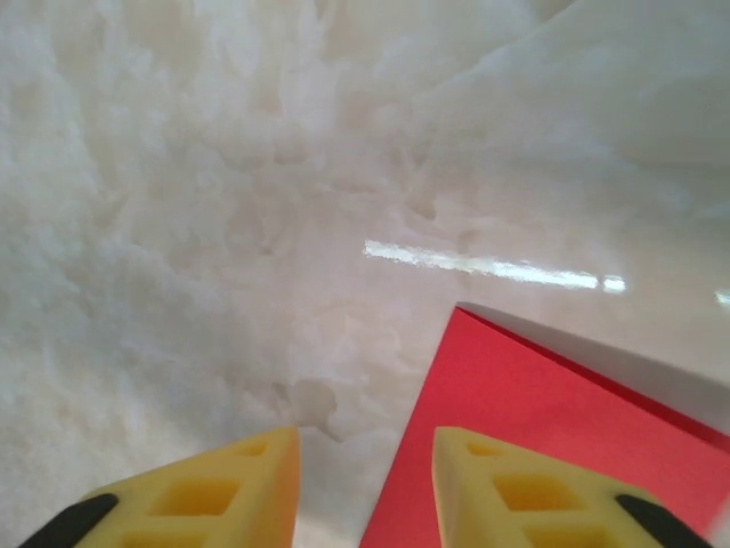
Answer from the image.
<question>Farther one, the surface at (112, 436) or the surface at (557, 417)?</question>
<answer>the surface at (112, 436)</answer>
<question>Depth estimate for the surface at (702, 110), please.</question>
<answer>12.9 centimetres</answer>
<question>Please estimate how far the surface at (112, 436) lies from the surface at (323, 154).</question>
<answer>25.8 centimetres</answer>
<question>does the camera sit more than 5 centimetres from the surface at (678, 489)
(yes/no)</question>
<answer>yes</answer>
<question>Please estimate how far the surface at (533, 203) lies from the surface at (702, 110).</question>
<answer>5.3 centimetres</answer>
<question>quick q: the surface at (642, 429) under 20 centimetres from the cam? (yes/no)</question>
<answer>yes</answer>
